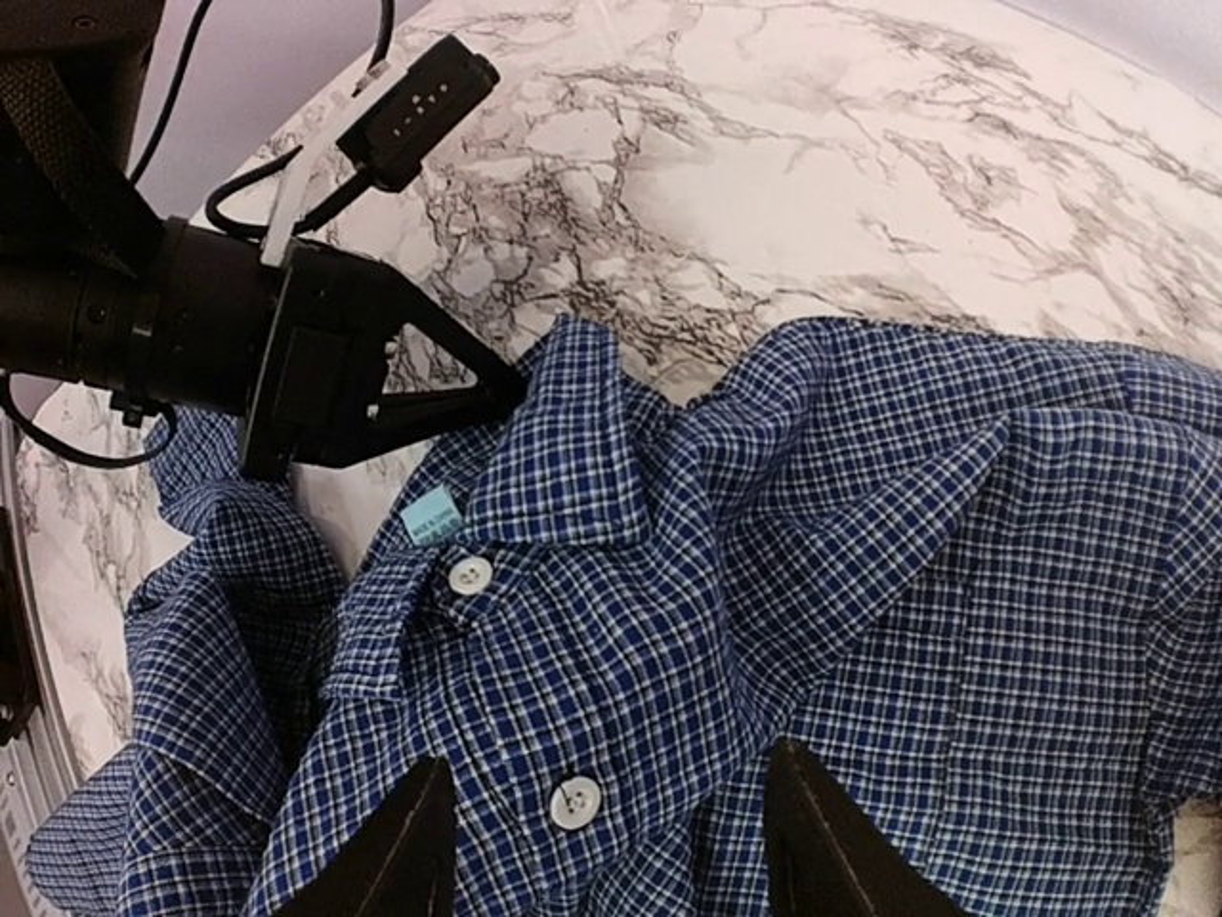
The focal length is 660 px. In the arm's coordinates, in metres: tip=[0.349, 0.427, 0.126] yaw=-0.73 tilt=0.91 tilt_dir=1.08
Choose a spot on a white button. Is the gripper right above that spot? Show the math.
White button: at (579, 797)
Spot straight below the gripper: (669, 767)
Error right in the image ~ -0.017 m
Error up in the image ~ -0.006 m
Image right, in the arm's axes = (cos(yaw), sin(yaw)) = (cos(-0.73), sin(-0.73)) = (0.745, -0.667)
Image up, in the arm's axes = (-sin(yaw), cos(yaw)) = (0.667, 0.745)
Move = error right * image right + error up * image up = -0.017 * (0.745, -0.667) + (-0.006) * (0.667, 0.745) = (-0.017, 0.007) m
New position = tip + move = (0.349, 0.427) + (-0.017, 0.007) = (0.332, 0.434) m
Length of the move = sqrt((-0.017)**2 + 0.007**2) = 0.018 m
Lined up (within 0.02 m)? 0.018 < 0.02, so yes
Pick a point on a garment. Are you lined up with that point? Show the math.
Garment: at (923, 554)
Spot straight below the gripper: (669, 767)
Error right in the image ~ 0.070 m
Error up in the image ~ 0.051 m
Image right, in the arm's axes = (cos(yaw), sin(yaw)) = (cos(-0.73), sin(-0.73)) = (0.745, -0.667)
Image up, in the arm's axes = (-sin(yaw), cos(yaw)) = (0.667, 0.745)
Move = error right * image right + error up * image up = 0.070 * (0.745, -0.667) + 0.051 * (0.667, 0.745) = (0.086, -0.009) m
New position = tip + move = (0.349, 0.427) + (0.086, -0.009) = (0.435, 0.418) m
Length of the move = sqrt(0.086**2 + (-0.009)**2) = 0.086 m
Lined up (within 0.02 m)? 0.086 >= 0.02, so no
